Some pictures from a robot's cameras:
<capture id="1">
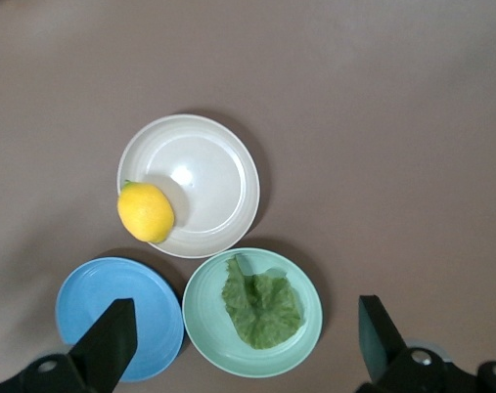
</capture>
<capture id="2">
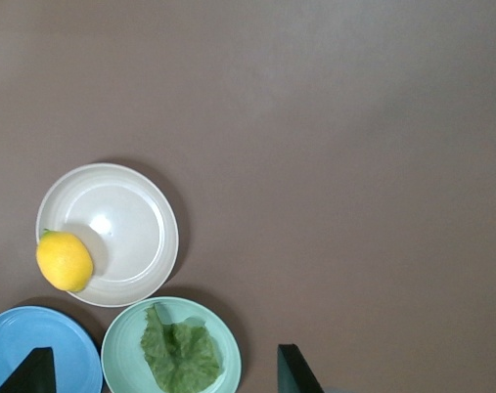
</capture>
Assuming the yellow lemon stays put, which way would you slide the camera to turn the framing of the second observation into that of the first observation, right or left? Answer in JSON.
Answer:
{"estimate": "left"}
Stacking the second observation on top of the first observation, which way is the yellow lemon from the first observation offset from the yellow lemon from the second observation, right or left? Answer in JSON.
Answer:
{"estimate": "right"}
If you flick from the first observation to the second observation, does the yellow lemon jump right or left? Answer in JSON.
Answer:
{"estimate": "left"}
